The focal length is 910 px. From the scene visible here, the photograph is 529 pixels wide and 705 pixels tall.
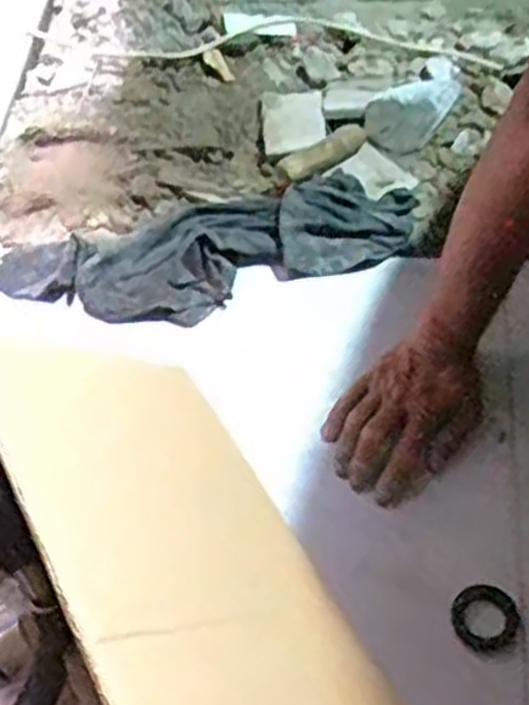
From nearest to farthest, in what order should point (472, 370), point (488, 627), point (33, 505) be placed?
point (33, 505)
point (488, 627)
point (472, 370)

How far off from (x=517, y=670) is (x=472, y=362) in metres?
0.267

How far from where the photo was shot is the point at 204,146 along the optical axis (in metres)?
1.101

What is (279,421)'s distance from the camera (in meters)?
0.909

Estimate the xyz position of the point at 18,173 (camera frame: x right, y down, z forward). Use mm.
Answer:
(-291, -212, 1078)

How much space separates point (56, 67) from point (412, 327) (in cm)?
64.6

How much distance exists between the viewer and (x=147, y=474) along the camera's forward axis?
2.122ft

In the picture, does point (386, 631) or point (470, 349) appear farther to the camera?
point (470, 349)

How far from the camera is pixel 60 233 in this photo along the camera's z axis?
3.379 feet

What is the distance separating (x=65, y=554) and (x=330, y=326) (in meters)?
0.454

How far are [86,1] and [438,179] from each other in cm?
58.1

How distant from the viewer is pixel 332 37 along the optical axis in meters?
1.185

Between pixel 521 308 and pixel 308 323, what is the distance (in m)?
0.217

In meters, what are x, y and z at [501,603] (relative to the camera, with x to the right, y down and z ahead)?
(0.193, 0.205, 0.741)

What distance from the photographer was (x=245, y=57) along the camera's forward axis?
1188 millimetres

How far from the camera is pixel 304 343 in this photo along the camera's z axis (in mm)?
928

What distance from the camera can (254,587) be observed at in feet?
2.055

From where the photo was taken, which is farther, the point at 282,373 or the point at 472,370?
the point at 282,373

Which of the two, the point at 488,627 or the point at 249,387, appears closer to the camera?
the point at 488,627

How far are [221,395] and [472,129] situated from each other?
0.475 meters

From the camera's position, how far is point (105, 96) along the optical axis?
1.145m

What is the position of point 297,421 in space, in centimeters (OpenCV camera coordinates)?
(3.3, 6.9, 90.9)

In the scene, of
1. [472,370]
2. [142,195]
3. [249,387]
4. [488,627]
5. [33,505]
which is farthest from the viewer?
[142,195]
